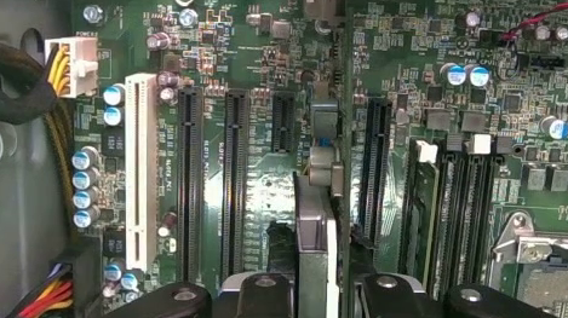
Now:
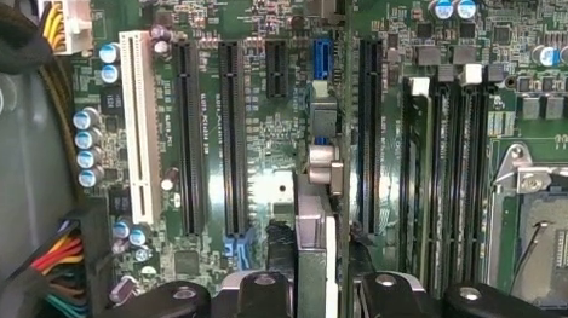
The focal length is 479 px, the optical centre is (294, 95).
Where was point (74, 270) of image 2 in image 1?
[63, 314]
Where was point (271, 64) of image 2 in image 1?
[278, 119]
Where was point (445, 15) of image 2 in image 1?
[457, 81]
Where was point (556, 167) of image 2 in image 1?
[558, 238]
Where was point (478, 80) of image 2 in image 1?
[487, 151]
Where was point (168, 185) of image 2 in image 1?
[165, 232]
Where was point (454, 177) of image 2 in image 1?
[455, 241]
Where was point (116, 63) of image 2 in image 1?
[120, 106]
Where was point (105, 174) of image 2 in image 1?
[101, 214]
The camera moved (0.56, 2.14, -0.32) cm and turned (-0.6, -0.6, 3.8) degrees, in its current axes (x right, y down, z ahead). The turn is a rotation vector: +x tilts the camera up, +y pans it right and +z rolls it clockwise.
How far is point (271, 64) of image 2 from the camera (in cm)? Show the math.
In image 1: (278, 119)
Lens distortion: small
Without the rotation = (278, 119) rotated by (0.6, 0.6, -3.8) degrees = (284, 115)
Shift in y = 115 - 64 = 51 px
Pixels from centre = 115 - 95 = 20 px
Depth = (focal length × move down - pixels from centre × move ahead) / shift = (479 × 2.14 - 20 × (-0.32)) / 51 = (1025.06 - (-6.4)) / 51 = 1031.46 / 51 = 20.2 cm
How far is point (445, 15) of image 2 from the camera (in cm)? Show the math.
In image 1: (457, 81)
Lens distortion: small
Without the rotation = (457, 81) rotated by (0.6, 0.6, -3.8) degrees = (461, 65)
Shift in y = 65 - 15 = 50 px
Pixels from centre = 65 - 95 = -30 px
Depth = (focal length × move down - pixels from centre × move ahead) / shift = (479 × 2.14 - (-30) × (-0.32)) / 50 = (1025.06 - 9.6) / 50 = 1015.46 / 50 = 20.3 cm
